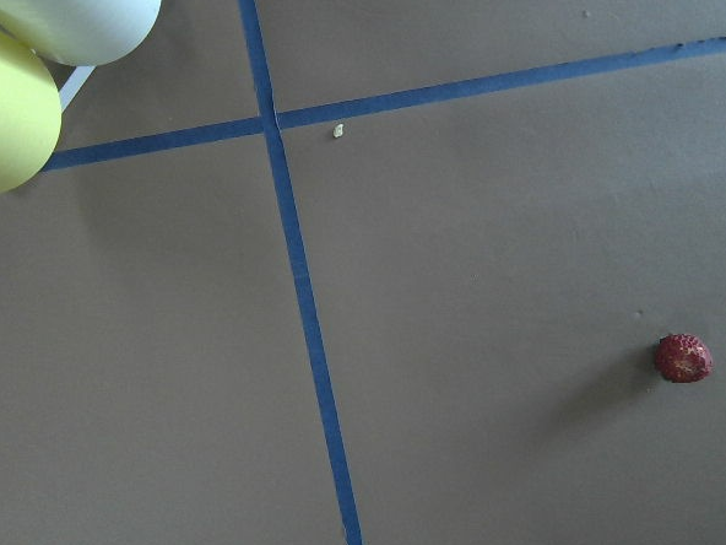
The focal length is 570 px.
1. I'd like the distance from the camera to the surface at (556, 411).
about 36.3 cm
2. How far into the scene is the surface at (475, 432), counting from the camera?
about 35.8 cm
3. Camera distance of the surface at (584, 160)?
about 35.9 cm
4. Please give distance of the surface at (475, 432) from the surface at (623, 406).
about 9.8 cm
